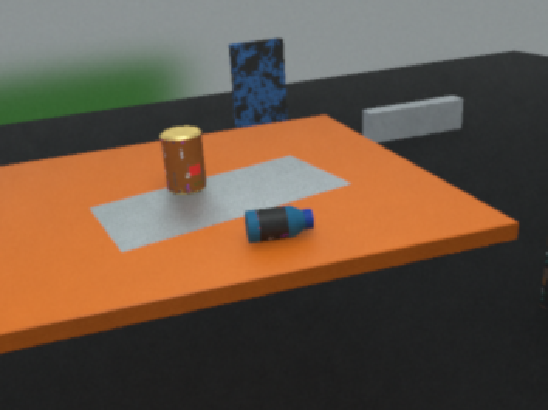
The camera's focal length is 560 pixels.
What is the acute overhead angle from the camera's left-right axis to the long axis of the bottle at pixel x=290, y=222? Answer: approx. 12 degrees
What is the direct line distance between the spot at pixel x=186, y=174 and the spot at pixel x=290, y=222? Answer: approx. 26.6 centimetres
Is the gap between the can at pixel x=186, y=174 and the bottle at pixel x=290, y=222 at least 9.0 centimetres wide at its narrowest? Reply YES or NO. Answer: YES
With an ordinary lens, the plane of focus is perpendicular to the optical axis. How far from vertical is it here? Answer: approx. 24 degrees
